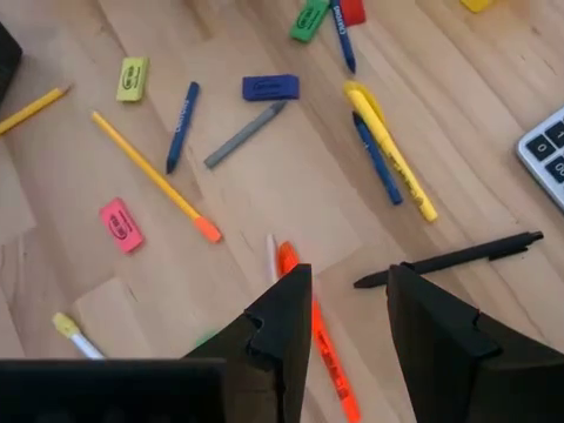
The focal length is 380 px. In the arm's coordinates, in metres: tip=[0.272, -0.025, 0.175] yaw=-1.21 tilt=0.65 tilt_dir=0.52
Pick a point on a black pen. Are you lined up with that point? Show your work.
Black pen: at (450, 261)
Spot straight below the gripper: (361, 309)
Gap right in the picture ~ 0.067 m
Gap up in the picture ~ 0.034 m
Picture right, in the arm's axes = (cos(yaw), sin(yaw)) = (cos(-1.21), sin(-1.21)) = (0.353, -0.936)
Picture up, in the arm's axes = (-sin(yaw), cos(yaw)) = (0.936, 0.353)
Move = gap right * picture right + gap up * picture up = 0.067 * (0.353, -0.936) + 0.034 * (0.936, 0.353) = (0.055, -0.051) m
New position = tip + move = (0.272, -0.025) + (0.055, -0.051) = (0.327, -0.076) m
Length of the move = sqrt(0.055**2 + (-0.051)**2) = 0.075 m
Lined up (within 0.02 m)? 0.075 >= 0.02, so no
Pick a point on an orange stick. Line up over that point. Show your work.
Orange stick: at (323, 341)
Spot straight below the gripper: (361, 309)
Gap right in the picture ~ -0.028 m
Gap up in the picture ~ -0.024 m
Picture right, in the arm's axes = (cos(yaw), sin(yaw)) = (cos(-1.21), sin(-1.21)) = (0.353, -0.936)
Picture up, in the arm's axes = (-sin(yaw), cos(yaw)) = (0.936, 0.353)
Move = gap right * picture right + gap up * picture up = -0.028 * (0.353, -0.936) + (-0.024) * (0.936, 0.353) = (-0.032, 0.018) m
New position = tip + move = (0.272, -0.025) + (-0.032, 0.018) = (0.240, -0.007) m
Length of the move = sqrt((-0.032)**2 + 0.018**2) = 0.037 m
Already lined up (within 0.02 m)? 0.037 >= 0.02, so no
